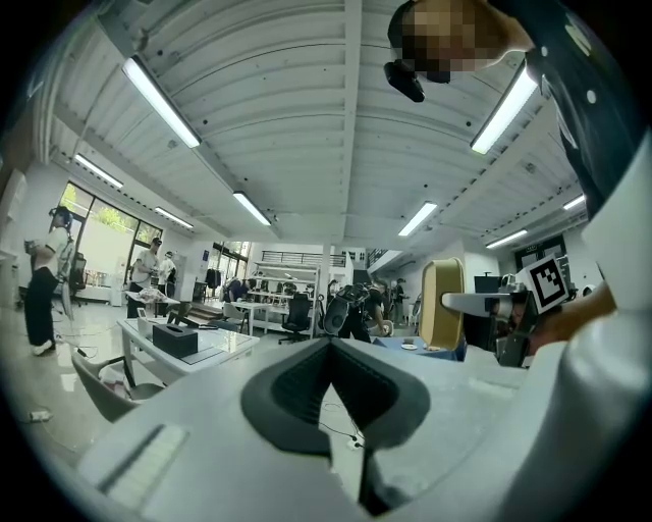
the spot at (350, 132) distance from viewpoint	1.25 metres.
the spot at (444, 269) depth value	0.21 metres.
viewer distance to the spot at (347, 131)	1.24 metres.
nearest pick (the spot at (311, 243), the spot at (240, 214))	The spot at (240, 214).
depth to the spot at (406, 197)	2.40 metres.
